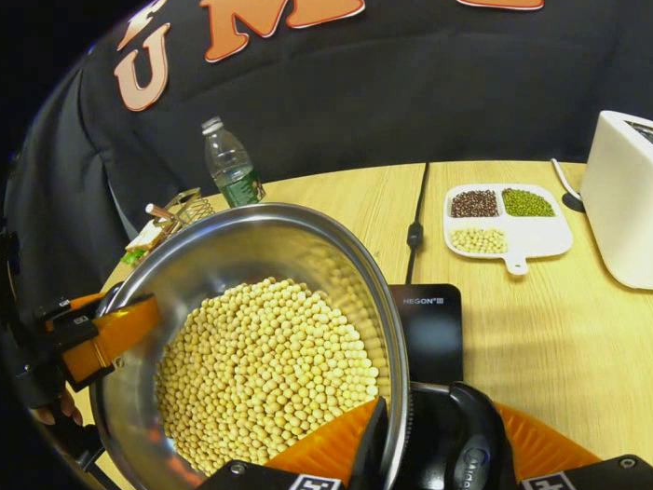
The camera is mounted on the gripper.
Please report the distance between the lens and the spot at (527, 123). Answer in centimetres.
Approximately 40.0 cm
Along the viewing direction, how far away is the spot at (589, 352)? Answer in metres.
Approximately 0.181 m
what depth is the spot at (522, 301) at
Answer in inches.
Approximately 10.1 in
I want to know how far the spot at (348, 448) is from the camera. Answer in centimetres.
Approximately 8.8 cm
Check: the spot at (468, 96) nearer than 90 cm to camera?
Yes
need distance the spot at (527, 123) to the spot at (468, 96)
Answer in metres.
Approximately 0.122 m
